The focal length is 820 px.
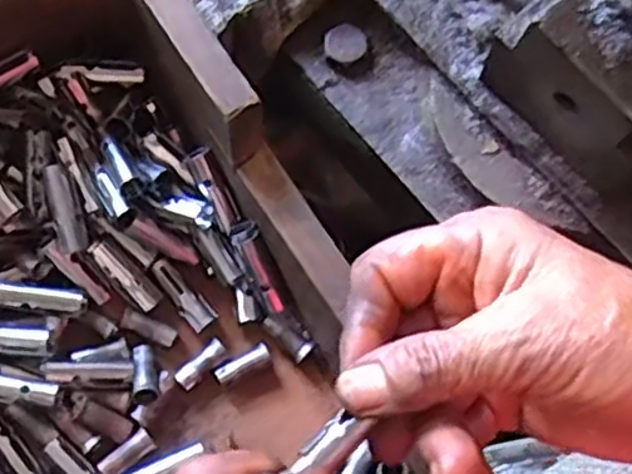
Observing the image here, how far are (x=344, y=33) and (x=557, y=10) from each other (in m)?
0.10

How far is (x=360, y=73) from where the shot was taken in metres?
0.37

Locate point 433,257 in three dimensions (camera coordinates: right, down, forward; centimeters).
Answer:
(3.8, 0.7, 26.9)

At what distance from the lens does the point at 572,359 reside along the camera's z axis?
23.7 centimetres

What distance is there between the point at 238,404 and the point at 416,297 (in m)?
0.12

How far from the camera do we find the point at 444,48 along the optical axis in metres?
0.36

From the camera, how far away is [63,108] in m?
0.35

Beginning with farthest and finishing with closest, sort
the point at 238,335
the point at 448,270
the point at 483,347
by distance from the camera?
the point at 238,335
the point at 448,270
the point at 483,347

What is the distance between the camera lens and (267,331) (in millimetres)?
364

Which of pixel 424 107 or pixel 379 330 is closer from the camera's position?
pixel 379 330

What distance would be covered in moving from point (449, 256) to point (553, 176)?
100 mm

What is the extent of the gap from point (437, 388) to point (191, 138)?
0.17 metres

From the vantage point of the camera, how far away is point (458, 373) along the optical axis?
24.4cm

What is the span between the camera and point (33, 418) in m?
0.33

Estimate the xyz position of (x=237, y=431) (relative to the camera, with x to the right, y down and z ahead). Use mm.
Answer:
(-34, 85, 352)

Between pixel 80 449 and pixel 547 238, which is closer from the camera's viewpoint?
pixel 547 238

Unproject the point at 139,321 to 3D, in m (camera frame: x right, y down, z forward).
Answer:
(-0.077, 0.037, 0.352)

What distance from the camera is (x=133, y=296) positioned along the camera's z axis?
35.2 centimetres

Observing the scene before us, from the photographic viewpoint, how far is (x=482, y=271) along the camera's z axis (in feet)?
0.86

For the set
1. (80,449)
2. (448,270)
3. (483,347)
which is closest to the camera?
(483,347)

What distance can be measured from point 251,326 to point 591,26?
18.1 centimetres

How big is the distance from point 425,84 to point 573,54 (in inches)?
3.36

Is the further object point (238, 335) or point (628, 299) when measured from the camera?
point (238, 335)
